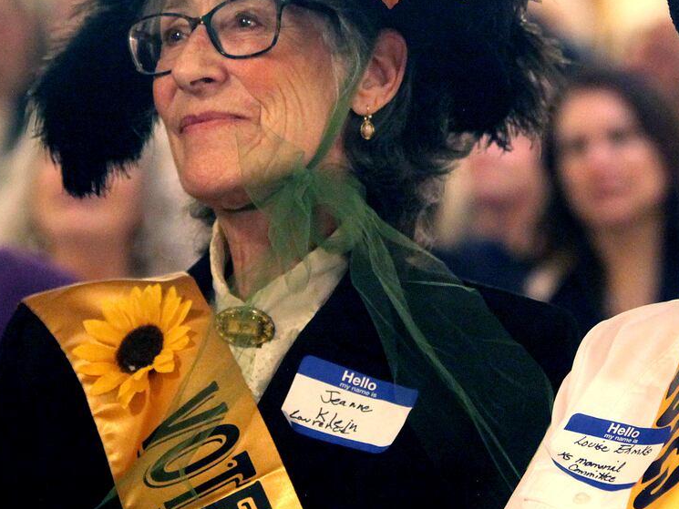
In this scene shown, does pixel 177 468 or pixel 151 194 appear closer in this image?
pixel 177 468

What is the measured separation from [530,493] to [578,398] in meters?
0.15

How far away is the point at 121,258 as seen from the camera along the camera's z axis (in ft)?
17.1

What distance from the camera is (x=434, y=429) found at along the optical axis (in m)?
2.63

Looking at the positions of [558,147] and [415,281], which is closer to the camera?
[415,281]

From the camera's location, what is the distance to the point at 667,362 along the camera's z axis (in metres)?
2.46

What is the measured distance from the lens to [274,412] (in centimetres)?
270

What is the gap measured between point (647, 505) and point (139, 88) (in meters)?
1.23

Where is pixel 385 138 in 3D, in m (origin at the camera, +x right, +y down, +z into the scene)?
(0.07, -0.19, 2.83)

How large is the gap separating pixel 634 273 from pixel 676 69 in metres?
2.05

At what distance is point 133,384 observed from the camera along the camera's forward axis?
108 inches

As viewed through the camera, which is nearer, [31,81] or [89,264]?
[31,81]

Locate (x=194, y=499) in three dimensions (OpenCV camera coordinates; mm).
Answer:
(-215, 365, 2666)

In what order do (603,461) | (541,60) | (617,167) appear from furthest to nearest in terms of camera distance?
(617,167) → (541,60) → (603,461)

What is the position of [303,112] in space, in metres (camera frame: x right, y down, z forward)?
(-0.06, -0.22, 2.73)

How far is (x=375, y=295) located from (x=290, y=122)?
295 millimetres

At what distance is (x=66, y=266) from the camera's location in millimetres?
5360

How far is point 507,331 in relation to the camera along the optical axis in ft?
8.97

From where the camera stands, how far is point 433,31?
283cm

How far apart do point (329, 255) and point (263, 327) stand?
0.50 feet

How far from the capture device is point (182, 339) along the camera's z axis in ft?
9.11

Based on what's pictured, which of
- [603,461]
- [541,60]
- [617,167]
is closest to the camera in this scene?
[603,461]

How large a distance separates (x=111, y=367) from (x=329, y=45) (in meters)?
0.60
